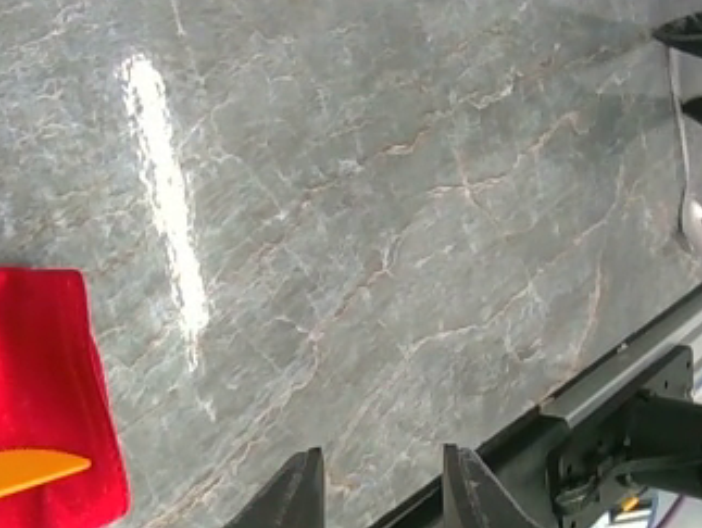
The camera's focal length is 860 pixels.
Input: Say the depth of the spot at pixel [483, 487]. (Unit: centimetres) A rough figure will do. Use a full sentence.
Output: Measured from the camera, the spot at pixel [483, 487] is 11 cm away.
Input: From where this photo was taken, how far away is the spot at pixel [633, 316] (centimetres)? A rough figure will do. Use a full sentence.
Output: Relative to the camera, the spot at pixel [633, 316] sits at a depth of 58 cm.
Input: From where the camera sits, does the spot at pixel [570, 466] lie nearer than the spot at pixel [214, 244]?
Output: No
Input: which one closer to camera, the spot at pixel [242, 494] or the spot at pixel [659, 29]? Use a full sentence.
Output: Between the spot at pixel [242, 494] and the spot at pixel [659, 29], the one that comes first in depth is the spot at pixel [242, 494].
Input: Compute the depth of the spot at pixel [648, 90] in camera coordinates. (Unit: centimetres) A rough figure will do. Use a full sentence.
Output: The spot at pixel [648, 90] appears at a camera distance of 57 cm.
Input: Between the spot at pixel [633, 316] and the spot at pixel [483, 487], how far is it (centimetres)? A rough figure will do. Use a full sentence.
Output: In the real scene, the spot at pixel [483, 487] and the spot at pixel [633, 316] are separated by 50 cm, point to point.
